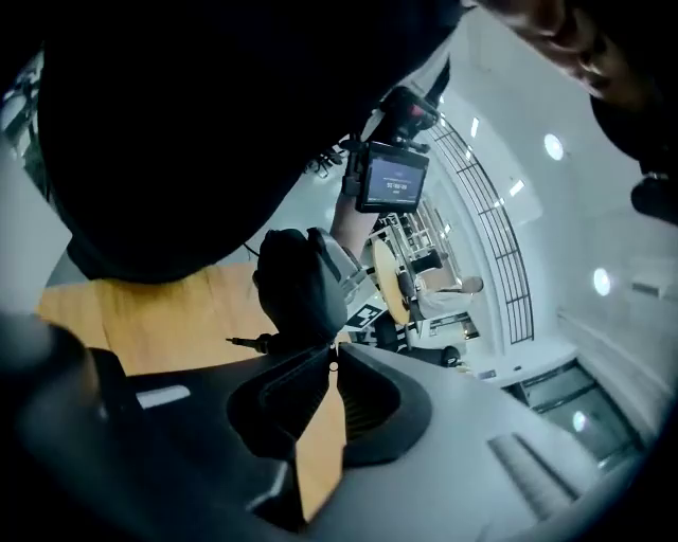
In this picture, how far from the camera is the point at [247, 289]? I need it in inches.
The point at [247, 289] sits about 16.8in away.
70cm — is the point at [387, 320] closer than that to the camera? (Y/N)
N
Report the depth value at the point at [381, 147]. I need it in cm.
Roughly 17.5cm.
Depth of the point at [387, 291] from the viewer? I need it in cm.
About 138.4cm from the camera.
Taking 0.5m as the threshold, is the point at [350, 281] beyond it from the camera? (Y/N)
N
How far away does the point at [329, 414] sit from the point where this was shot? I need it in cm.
Estimated at 47.6cm.
